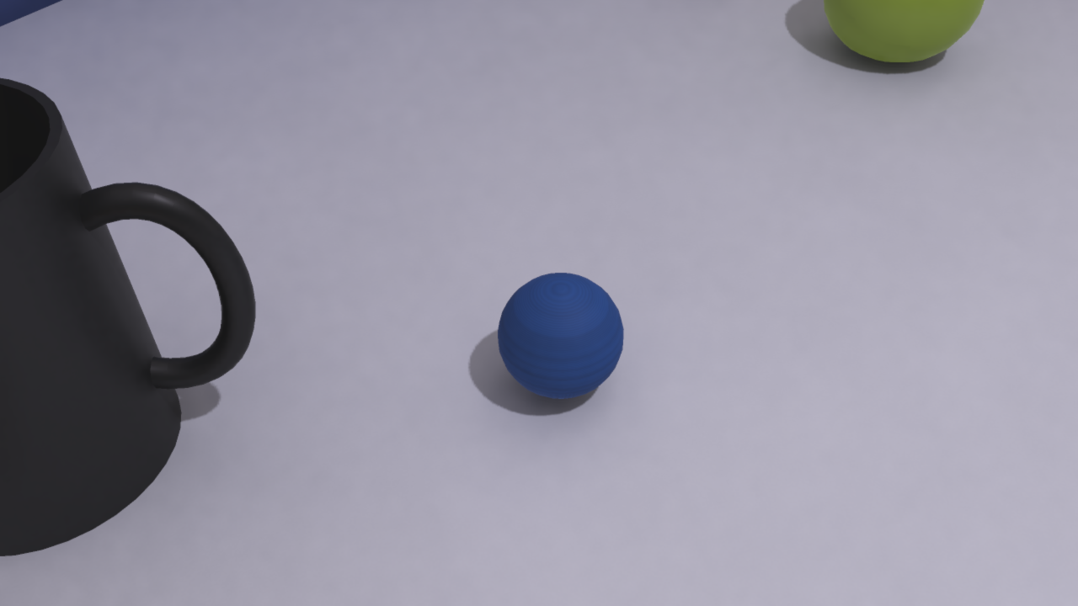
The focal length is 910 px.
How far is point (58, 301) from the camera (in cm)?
23.8
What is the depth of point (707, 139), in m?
0.438
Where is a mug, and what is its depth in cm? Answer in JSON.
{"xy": [88, 333], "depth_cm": 25.1}
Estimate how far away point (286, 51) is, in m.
0.508
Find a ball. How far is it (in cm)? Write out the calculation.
Pixel: (560, 335)
Edges: (560, 273), (560, 398)
Size in pixels = 398 − 273 = 125 px
True size ≈ 4.1 cm
Distance = focal length × true size ÷ size in pixels = 910 × 4.1 ÷ 125 = 29.8 cm
